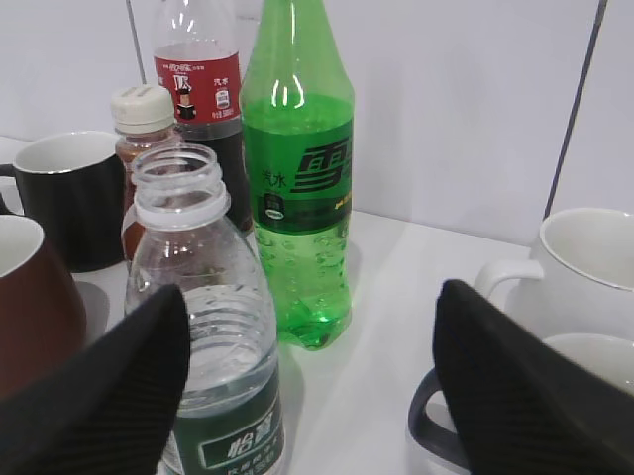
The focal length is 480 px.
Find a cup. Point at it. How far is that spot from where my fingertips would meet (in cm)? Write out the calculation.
Where the fingertips would meet: at (314, 321), depth ≈ 12.1 cm
Cup: at (69, 175), depth ≈ 35.8 cm
Ahead = object depth - fingertip depth = 35.8 - 12.1 = 23.7 cm
Right of the fingertips ≈ -18.1 cm
Down from the fingertips ≈ -5.7 cm
Total distance = sqrt(ahead^2 + right^2 + down^2) = sqrt(23.7^2 + (-18.1)^2 + (-5.7)^2) = 30.4 cm
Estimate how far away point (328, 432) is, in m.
0.258
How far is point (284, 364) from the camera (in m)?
0.299
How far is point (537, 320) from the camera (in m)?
0.271
